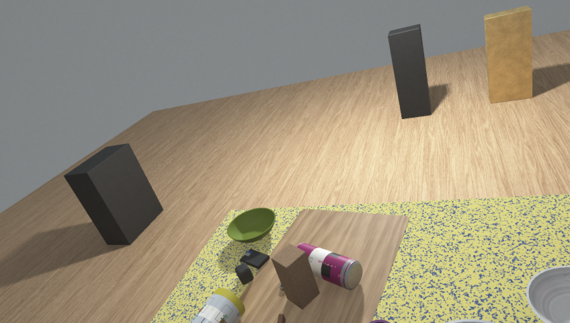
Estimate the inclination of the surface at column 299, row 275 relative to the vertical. 0°
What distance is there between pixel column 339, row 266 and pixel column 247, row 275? 20.3 cm
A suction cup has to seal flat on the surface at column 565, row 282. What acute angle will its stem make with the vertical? 46°
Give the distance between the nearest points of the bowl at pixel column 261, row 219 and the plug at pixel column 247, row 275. 6.1 cm
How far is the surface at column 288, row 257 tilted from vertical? 90°
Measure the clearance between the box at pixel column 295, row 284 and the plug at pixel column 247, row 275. 9.9 cm
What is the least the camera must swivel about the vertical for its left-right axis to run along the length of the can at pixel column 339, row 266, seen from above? 42°
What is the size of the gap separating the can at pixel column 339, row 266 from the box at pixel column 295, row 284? 1.2 cm
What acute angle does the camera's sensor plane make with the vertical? 25°
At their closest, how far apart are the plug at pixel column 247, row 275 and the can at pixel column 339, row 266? 8.9 cm
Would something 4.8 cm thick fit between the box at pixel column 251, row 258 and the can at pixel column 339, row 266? yep
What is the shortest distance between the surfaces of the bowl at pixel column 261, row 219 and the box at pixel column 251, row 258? 1.6 cm
